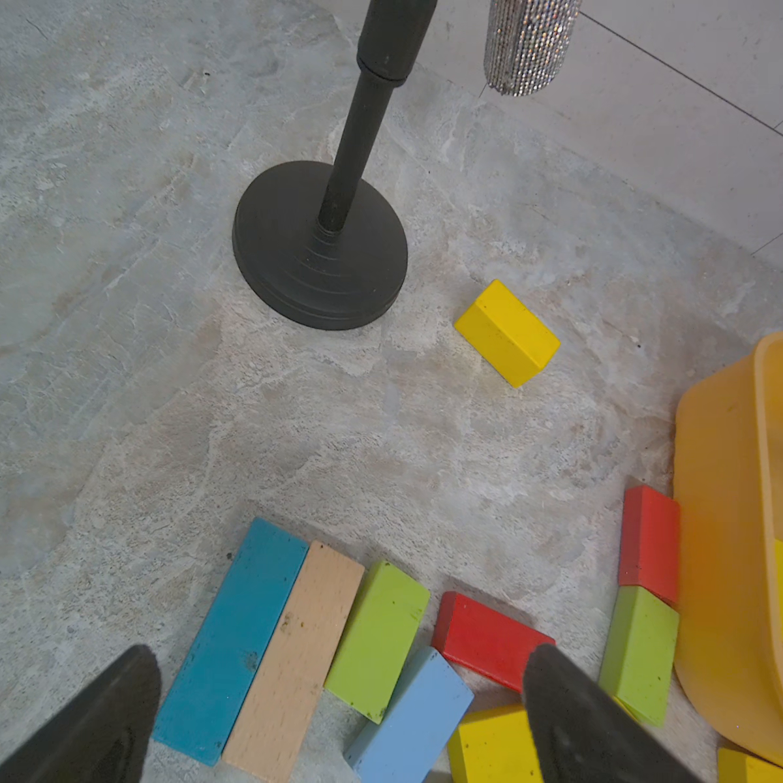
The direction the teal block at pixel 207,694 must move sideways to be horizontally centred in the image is right.
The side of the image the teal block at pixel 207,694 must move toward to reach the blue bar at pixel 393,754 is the right.
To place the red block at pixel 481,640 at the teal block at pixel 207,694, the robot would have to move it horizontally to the left in the image.
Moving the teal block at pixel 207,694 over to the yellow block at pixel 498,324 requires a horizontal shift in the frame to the right.
